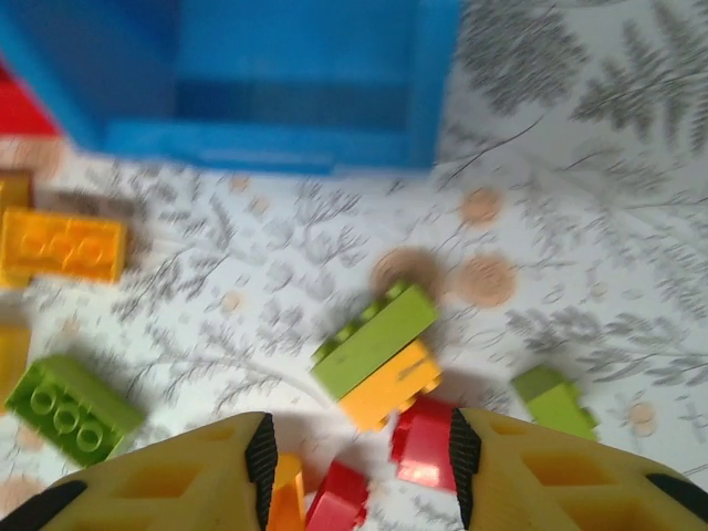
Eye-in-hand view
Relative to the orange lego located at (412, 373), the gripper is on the left.
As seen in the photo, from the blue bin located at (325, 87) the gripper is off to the right.
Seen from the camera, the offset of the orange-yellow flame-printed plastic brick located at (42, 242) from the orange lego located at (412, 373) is 19.0 centimetres left, 6.1 centimetres up and 2.6 centimetres forward.
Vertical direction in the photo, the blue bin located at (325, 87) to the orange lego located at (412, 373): down.
